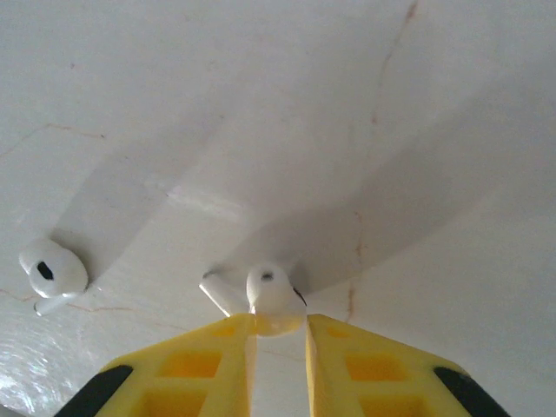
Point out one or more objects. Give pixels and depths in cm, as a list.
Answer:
- small white stemmed plastic earbud (270,291): 9.2 cm
- white table (365,104): 8.0 cm

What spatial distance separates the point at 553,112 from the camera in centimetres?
7.2

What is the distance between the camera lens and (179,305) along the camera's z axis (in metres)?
0.114

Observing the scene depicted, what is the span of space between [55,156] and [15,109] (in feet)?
0.057

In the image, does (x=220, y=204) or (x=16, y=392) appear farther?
(x=16, y=392)

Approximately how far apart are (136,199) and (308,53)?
6.5 centimetres

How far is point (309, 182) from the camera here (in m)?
0.089

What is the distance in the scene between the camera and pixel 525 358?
0.093 metres

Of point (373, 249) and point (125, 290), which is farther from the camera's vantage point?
point (125, 290)

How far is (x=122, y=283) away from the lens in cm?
11.7

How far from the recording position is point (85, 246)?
115mm

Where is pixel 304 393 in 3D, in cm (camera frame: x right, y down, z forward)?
(1.0, 6.3, 11.6)

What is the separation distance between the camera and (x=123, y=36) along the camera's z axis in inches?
3.41

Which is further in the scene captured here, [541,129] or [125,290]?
[125,290]

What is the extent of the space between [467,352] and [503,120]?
6.5cm

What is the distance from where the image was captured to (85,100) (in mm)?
95

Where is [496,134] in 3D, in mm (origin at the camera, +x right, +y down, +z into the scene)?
(49, -17, 76)

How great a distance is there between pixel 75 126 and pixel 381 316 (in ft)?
0.345
